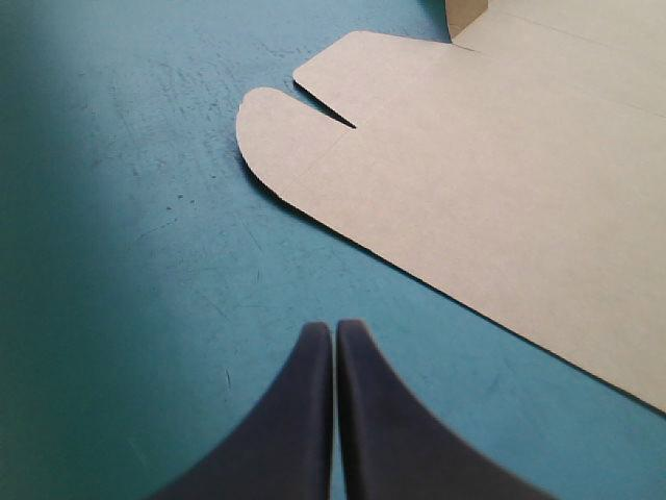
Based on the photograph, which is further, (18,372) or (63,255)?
(63,255)

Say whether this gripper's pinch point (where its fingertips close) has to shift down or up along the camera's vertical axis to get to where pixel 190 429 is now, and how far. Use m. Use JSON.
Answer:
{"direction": "down", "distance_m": 0.074}

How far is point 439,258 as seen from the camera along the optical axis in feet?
1.122

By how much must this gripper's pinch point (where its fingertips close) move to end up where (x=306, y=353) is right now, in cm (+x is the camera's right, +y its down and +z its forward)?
(-0.6, -0.7, -2.1)

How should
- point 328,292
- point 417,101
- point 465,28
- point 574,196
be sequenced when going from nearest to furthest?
point 328,292 < point 574,196 < point 417,101 < point 465,28

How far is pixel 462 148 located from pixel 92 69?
0.349 m

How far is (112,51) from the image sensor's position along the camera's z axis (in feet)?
1.679

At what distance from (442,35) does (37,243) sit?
16.77 inches

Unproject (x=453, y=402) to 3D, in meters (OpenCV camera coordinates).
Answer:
(0.066, 0.095, 0.277)

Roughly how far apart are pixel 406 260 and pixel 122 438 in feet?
0.633

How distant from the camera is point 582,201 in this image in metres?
0.380

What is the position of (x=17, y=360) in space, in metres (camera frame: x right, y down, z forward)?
(-0.174, 0.076, 0.290)

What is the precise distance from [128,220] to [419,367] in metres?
0.220

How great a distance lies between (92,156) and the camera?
0.405m

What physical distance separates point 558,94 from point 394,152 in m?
0.178

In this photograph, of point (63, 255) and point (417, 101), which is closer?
point (63, 255)

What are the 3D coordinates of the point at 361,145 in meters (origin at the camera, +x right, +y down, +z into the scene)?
(0.027, -0.065, 0.420)

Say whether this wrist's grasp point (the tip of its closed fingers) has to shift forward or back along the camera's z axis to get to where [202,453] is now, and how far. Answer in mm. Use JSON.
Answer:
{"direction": "forward", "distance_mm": 138}

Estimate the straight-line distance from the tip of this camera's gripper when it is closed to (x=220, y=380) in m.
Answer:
0.182

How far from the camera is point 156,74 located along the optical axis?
0.486m

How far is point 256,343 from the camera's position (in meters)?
0.298

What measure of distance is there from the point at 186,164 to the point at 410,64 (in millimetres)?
244

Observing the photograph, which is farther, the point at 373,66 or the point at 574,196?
the point at 373,66

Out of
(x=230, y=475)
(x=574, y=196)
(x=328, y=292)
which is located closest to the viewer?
(x=230, y=475)

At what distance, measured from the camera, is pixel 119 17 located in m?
0.558

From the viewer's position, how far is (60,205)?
369 mm

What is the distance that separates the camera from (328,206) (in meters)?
0.372
